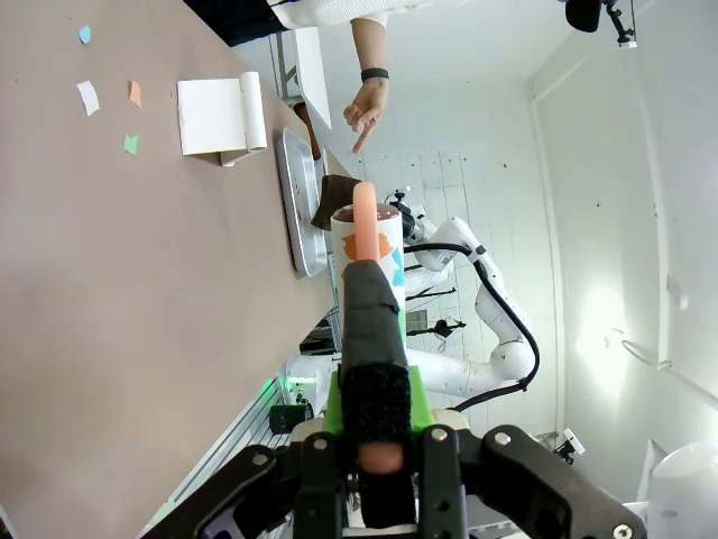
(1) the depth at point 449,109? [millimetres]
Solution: About 3823mm
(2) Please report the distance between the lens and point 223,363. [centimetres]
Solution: About 51.0cm
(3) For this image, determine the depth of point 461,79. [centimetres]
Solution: About 360.4cm
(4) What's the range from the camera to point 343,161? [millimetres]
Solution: About 4002mm
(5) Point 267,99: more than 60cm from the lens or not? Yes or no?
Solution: Yes
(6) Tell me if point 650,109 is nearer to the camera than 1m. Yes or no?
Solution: No
